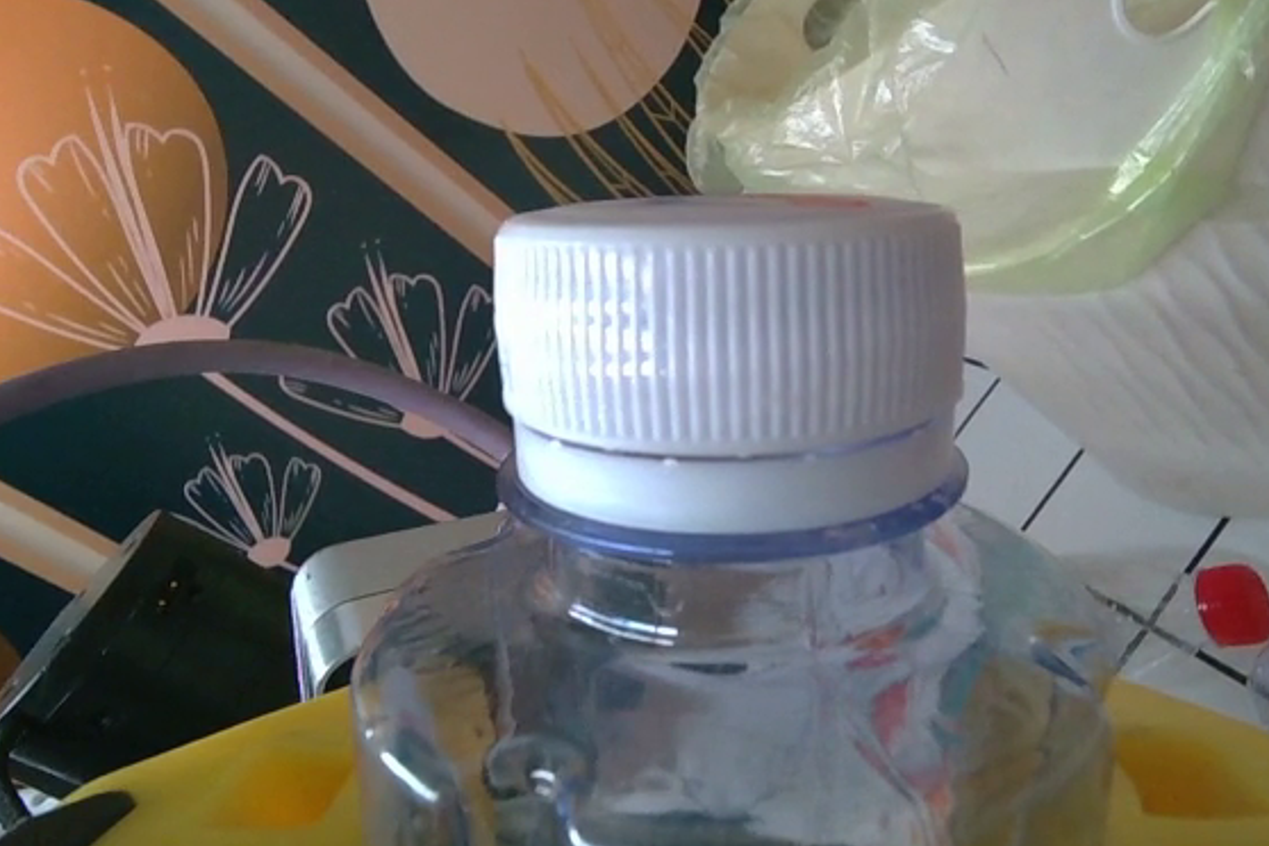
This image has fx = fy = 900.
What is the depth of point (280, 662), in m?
0.203
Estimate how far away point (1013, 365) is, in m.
0.401
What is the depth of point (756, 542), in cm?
7.3
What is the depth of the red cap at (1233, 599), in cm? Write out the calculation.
Physical span ≈ 3.2 cm
Edges: (1228, 564), (1241, 645)
Apparent span = √((1241 - 1228)² + (645 - 564)²) = 82 px
Distance from the camera = focal length × physical span / apparent span = 900 × 3.2 / 82 = 35.1 cm
